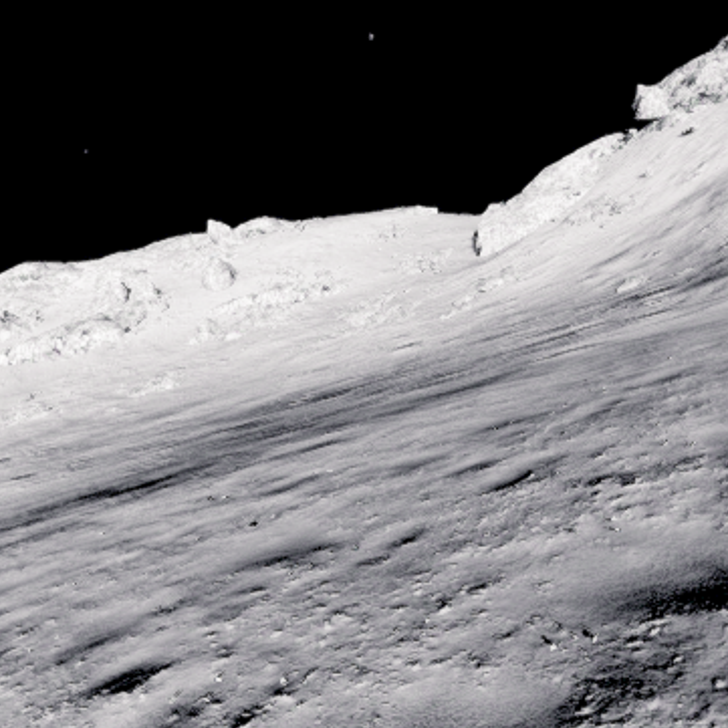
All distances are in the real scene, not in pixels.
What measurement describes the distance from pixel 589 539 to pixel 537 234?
42.8 metres

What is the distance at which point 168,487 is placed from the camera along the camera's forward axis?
13491 millimetres

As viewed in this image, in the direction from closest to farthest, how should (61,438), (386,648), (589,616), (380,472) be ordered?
(589,616) < (386,648) < (380,472) < (61,438)

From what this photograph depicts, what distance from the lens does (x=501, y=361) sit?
19.0 meters

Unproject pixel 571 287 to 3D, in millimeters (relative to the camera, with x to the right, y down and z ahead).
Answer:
(10406, -3983, 31840)

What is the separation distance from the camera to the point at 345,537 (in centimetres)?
652

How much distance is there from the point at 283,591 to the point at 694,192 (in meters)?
37.3

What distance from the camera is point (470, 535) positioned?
5.44m

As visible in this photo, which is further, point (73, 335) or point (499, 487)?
point (73, 335)

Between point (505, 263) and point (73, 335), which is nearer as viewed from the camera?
point (505, 263)

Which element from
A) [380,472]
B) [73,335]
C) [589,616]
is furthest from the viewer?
[73,335]

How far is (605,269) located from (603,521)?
3021 centimetres

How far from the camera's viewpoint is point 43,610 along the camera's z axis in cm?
748

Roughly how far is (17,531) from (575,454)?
11.8m

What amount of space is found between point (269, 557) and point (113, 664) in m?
1.76

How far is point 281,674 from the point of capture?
13.6 ft

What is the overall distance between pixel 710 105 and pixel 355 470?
48858mm

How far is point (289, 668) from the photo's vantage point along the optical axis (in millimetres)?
4187

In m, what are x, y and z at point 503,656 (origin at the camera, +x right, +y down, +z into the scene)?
(0.72, 1.45, 3.56)

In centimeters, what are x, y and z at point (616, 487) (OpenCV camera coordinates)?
(207, 96, 548)

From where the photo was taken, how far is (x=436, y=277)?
4646 cm

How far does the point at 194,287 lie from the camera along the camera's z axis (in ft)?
188

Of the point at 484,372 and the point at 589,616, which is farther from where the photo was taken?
the point at 484,372
